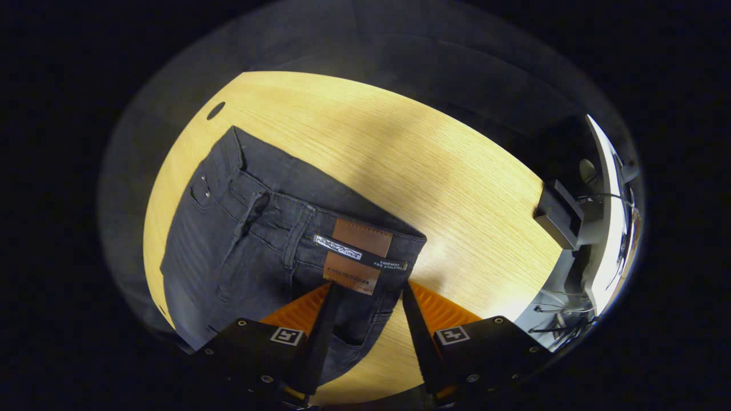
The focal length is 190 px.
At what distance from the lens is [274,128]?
0.623 feet

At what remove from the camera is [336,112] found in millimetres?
183

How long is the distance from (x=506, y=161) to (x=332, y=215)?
194 millimetres

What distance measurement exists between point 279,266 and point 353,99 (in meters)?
0.23

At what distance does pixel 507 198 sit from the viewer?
146 millimetres

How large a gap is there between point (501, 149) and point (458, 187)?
8.6 centimetres

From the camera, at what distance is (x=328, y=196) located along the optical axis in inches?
6.07

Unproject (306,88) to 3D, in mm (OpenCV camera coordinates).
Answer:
(-89, -205, 200)

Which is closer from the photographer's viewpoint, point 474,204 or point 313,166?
point 474,204

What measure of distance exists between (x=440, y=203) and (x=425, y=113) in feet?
0.39

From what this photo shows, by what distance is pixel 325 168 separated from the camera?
0.561 feet

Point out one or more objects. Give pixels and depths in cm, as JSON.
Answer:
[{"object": "waist", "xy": [320, 228], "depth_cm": 14.0}, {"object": "wooden table", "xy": [400, 142], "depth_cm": 16.8}]

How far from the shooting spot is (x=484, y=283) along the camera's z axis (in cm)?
13.5

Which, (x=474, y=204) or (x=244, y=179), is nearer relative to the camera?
(x=474, y=204)

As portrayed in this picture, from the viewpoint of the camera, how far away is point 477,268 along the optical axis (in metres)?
0.14

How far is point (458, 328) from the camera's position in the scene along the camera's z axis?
59 millimetres

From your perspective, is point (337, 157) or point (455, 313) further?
point (337, 157)

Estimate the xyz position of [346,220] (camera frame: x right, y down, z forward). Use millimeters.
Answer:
(-16, 7, 136)
